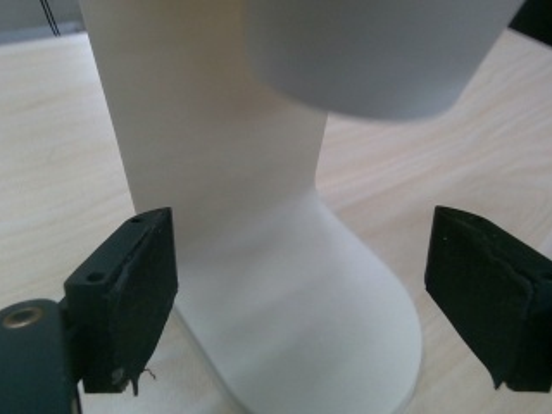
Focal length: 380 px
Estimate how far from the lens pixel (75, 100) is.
11.5 in
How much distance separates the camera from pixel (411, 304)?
7.5 in
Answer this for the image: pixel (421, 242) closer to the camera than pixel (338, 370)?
no
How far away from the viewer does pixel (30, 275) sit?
7.4 in
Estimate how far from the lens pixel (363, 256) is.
8.2 in
